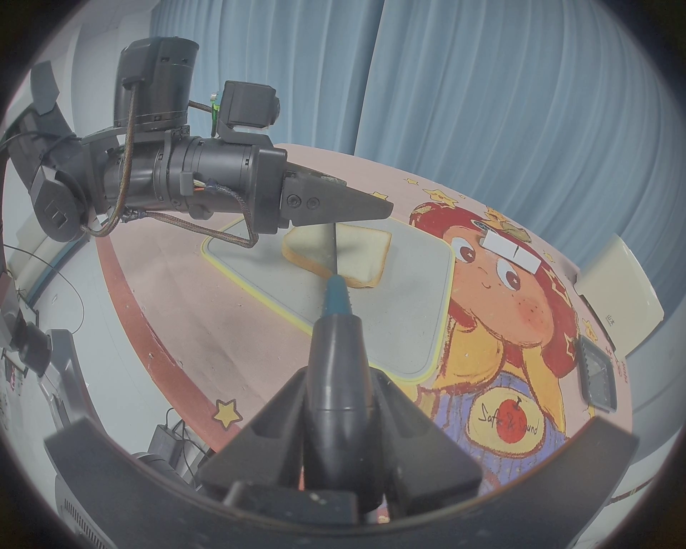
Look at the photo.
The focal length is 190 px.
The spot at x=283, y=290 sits 15.4 centimetres from the camera.
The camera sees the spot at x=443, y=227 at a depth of 27.0 centimetres.
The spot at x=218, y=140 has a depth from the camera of 9.3 centimetres.
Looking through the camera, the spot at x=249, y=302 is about 14.3 centimetres away.
